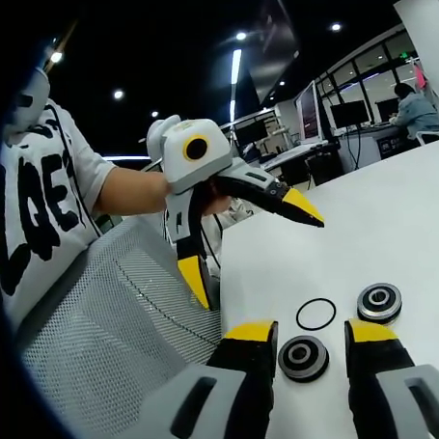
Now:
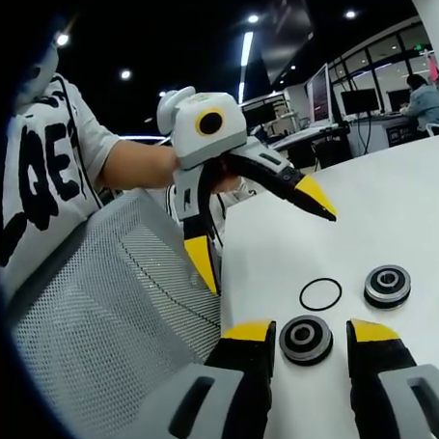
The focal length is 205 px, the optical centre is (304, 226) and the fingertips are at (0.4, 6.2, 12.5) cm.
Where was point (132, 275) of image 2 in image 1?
[134, 301]
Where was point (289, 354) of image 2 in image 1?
[288, 372]
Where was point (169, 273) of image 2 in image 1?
[168, 296]
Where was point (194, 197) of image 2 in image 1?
[185, 219]
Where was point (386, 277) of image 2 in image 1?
[377, 295]
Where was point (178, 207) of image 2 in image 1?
[172, 230]
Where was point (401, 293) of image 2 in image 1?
[393, 310]
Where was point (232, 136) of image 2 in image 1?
[217, 159]
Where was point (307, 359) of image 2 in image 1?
[305, 377]
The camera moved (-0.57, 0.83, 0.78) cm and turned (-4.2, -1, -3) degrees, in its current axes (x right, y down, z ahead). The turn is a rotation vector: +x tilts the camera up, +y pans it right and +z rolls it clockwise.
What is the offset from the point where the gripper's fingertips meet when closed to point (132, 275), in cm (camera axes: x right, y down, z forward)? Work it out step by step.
Match in image 1: (134, 301)
Lens distortion: too large to triangulate
Depth by eye: about 16.2 cm
Right of the camera: about -19.1 cm
Down from the camera: about 5.5 cm
From the fingertips = (right, down, depth) - fingertips = (-19.1, 5.5, 16.2) - (0.4, 6.2, 12.5) = (-19.5, -0.7, 3.7) cm
Between the fingers? no
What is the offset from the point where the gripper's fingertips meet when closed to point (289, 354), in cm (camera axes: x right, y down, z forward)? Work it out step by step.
Match in image 1: (288, 372)
Lens distortion: too large to triangulate
Depth by eye: about 13.4 cm
Right of the camera: about -1.1 cm
Down from the camera: about 9.8 cm
From the fingertips = (right, down, depth) - fingertips = (-1.1, 9.8, 13.4) - (0.4, 6.2, 12.5) = (-1.5, 3.6, 0.9) cm
Between the fingers? no
